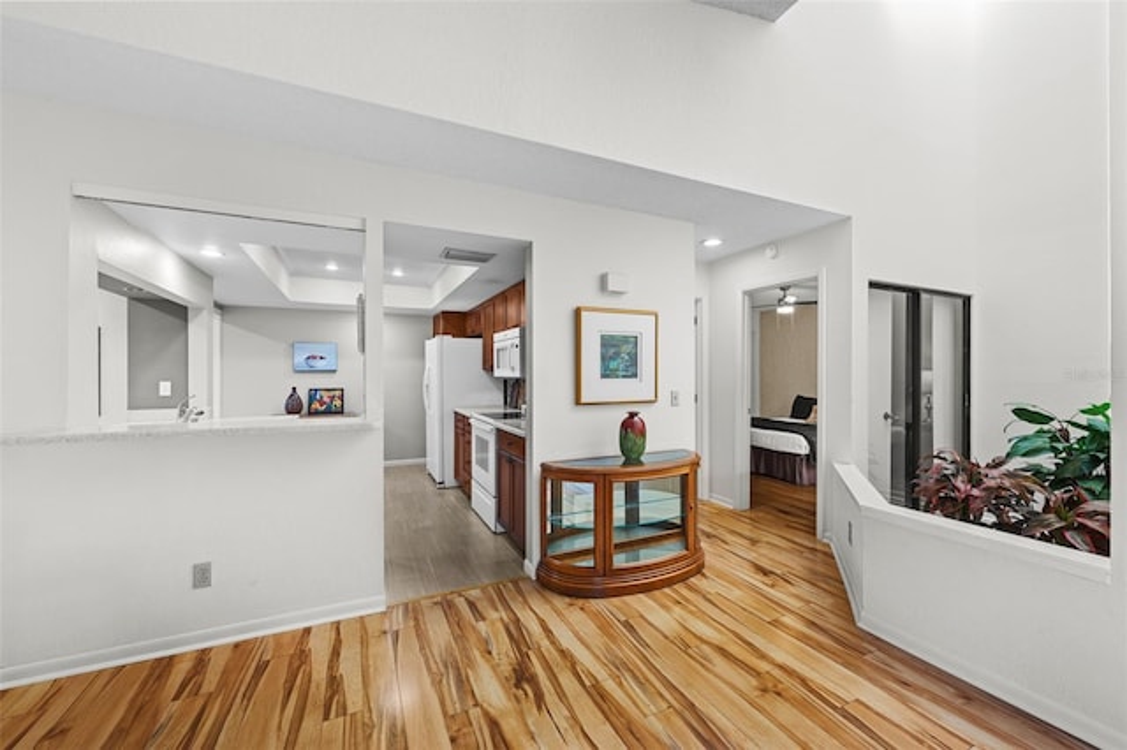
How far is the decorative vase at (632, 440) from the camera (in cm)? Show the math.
Endpoints: (632, 411), (632, 464)
Actual size ≈ 32.8 cm
Apparent size = 464 - 411 = 53 px
Focal length ≈ 460 px
Distance = focal length * actual size / apparent size = 460 * 32.8 / 53 = 284.7 cm
